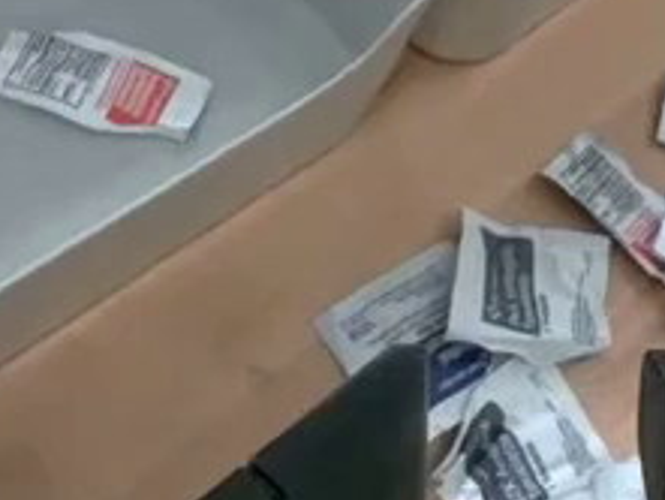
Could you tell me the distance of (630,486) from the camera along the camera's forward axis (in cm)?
27.8

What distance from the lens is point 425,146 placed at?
31.6 cm

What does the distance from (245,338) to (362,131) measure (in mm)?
79

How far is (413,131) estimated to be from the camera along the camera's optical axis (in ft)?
1.04

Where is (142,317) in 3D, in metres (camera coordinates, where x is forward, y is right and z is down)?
(0.283, -0.052, 0.019)

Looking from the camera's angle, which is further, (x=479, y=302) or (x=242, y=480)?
(x=479, y=302)

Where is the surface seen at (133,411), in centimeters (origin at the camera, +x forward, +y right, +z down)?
(27.2, -5.3, 4.3)

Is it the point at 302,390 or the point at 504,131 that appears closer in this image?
the point at 302,390

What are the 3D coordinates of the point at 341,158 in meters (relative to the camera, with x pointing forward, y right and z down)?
(0.310, 0.004, -0.029)

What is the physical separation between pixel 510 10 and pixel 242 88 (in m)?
0.09

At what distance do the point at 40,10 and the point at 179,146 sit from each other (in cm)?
6.3

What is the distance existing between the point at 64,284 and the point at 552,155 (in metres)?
0.16

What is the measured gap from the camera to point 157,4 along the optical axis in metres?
0.32

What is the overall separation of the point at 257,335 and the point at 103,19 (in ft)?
0.37

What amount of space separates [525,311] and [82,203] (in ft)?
0.44

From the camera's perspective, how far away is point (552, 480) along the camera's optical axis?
27.3 centimetres

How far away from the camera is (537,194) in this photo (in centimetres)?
31.5

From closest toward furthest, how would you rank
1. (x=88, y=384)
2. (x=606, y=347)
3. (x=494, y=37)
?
(x=88, y=384), (x=606, y=347), (x=494, y=37)

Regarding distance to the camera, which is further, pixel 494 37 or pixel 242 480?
pixel 494 37

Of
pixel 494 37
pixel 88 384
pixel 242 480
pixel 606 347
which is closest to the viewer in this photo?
pixel 242 480

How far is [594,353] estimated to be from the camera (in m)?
0.29

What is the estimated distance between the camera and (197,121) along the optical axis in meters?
0.31

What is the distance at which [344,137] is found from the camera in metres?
0.31
